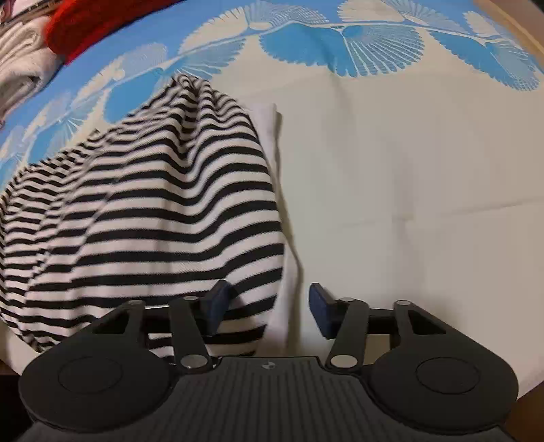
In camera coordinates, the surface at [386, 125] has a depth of 22 centimetres.
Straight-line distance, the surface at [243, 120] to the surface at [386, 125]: 14 centimetres.
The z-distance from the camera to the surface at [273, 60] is 29 centimetres.
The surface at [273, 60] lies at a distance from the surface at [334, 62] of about 8 centimetres.
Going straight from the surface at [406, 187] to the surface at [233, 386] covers 21 centimetres.
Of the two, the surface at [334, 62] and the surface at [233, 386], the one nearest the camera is the surface at [233, 386].
